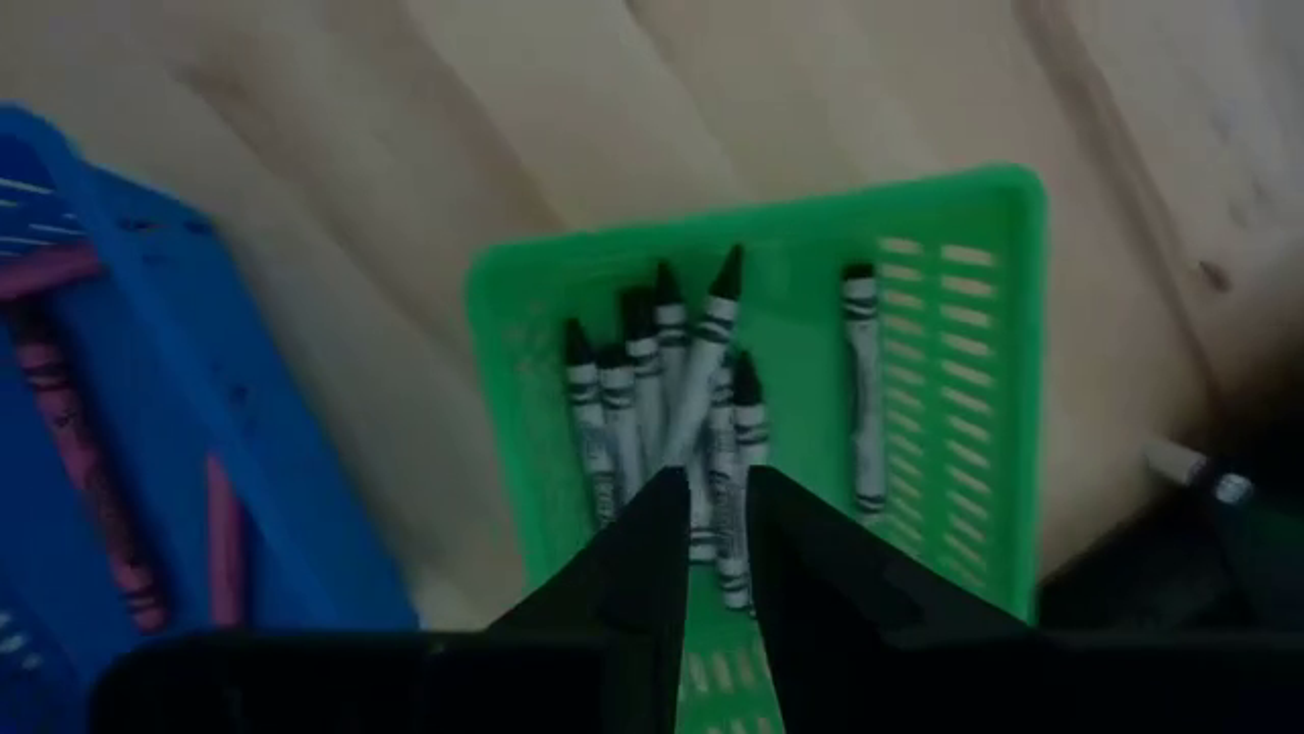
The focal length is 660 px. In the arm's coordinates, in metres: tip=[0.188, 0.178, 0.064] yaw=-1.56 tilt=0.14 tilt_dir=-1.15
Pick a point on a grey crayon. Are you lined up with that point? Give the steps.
Grey crayon: pixel (581, 365)
Where the gripper would land: (669, 367)
Error right in the picture ≈ -0.022 m
Error up in the picture ≈ 0.001 m
Picture right, in the arm's axes = (cos(yaw), sin(yaw)) = (cos(-1.56), sin(-1.56)) = (0.011, -1.000)
Picture up, in the arm's axes = (-sin(yaw), cos(yaw)) = (1.000, 0.011)
Move = error right × picture right + error up × picture up = -0.022 × (0.011, -1.000) + 0.001 × (1.000, 0.011) = (0.001, 0.022) m
Target = tip + move = (0.188, 0.178) + (0.001, 0.022) = (0.189, 0.200) m
Length of the move = √(0.001² + 0.022²) = 0.022 m
Lined up (within 0.02 m)? 0.022 ≥ 0.02, so no
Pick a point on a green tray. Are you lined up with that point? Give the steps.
Green tray: pixel (962, 529)
Where the gripper would land: (669, 367)
Error right in the picture ≈ 0.072 m
Error up in the picture ≈ -0.037 m
Picture right, in the arm's axes = (cos(yaw), sin(yaw)) = (cos(-1.56), sin(-1.56)) = (0.011, -1.000)
Picture up, in the arm's axes = (-sin(yaw), cos(yaw)) = (1.000, 0.011)
Move = error right × picture right + error up × picture up = 0.072 × (0.011, -1.000) + (-0.037) × (1.000, 0.011) = (-0.036, -0.072) m
Target = tip + move = (0.188, 0.178) + (-0.036, -0.072) = (0.152, 0.106) m
Length of the move = √((-0.036)² + (-0.072)²) = 0.080 m
Lined up (within 0.02 m)? 0.080 ≥ 0.02, so no
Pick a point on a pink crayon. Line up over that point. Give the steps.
Pink crayon: pixel (43, 359)
Where the gripper would land: (669, 367)
Error right in the picture ≈ -0.148 m
Error up in the picture ≈ 0.007 m
Picture right, in the arm's axes = (cos(yaw), sin(yaw)) = (cos(-1.56), sin(-1.56)) = (0.011, -1.000)
Picture up, in the arm's axes = (-sin(yaw), cos(yaw)) = (1.000, 0.011)
Move = error right × picture right + error up × picture up = -0.148 × (0.011, -1.000) + 0.007 × (1.000, 0.011) = (0.005, 0.148) m
Target = tip + move = (0.188, 0.178) + (0.005, 0.148) = (0.193, 0.326) m
Length of the move = √(0.005² + 0.148²) = 0.148 m
Lined up before moving (within 0.02 m)? 0.148 ≥ 0.02, so no
